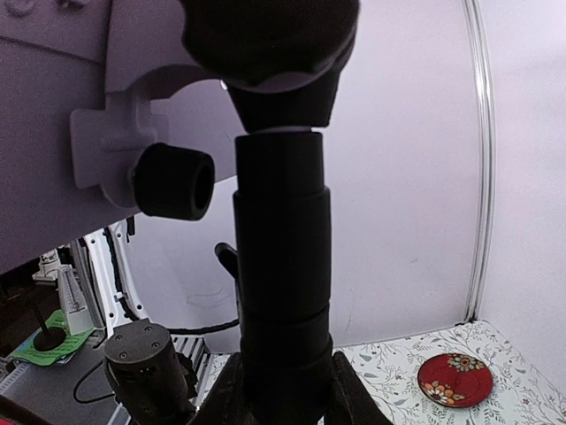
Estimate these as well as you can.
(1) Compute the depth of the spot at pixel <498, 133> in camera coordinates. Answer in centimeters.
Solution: 56.4
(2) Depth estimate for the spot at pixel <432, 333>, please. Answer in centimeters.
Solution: 64.2
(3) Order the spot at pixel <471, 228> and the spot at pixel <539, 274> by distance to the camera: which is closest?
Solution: spot at pixel <539, 274>
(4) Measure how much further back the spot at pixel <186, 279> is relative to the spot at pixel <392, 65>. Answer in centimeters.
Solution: 11.2
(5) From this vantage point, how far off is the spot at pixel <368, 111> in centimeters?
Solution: 59.9
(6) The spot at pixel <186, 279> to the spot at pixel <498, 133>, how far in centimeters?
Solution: 82.1
